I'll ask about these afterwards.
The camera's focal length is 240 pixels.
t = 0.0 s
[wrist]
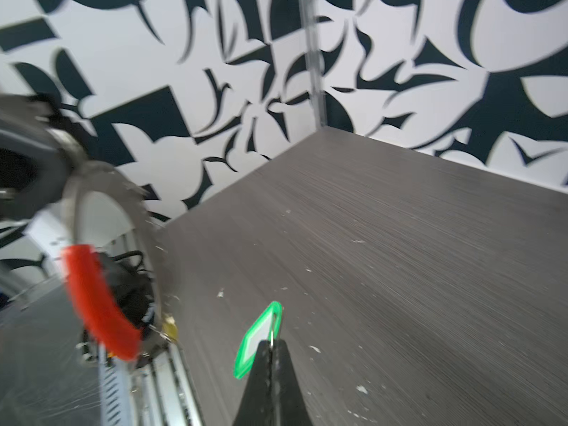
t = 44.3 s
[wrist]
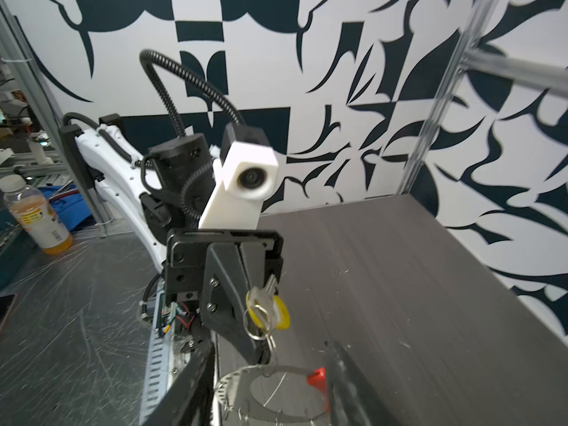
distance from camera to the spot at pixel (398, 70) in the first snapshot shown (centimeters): 64.3
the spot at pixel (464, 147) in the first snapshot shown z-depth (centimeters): 60.8
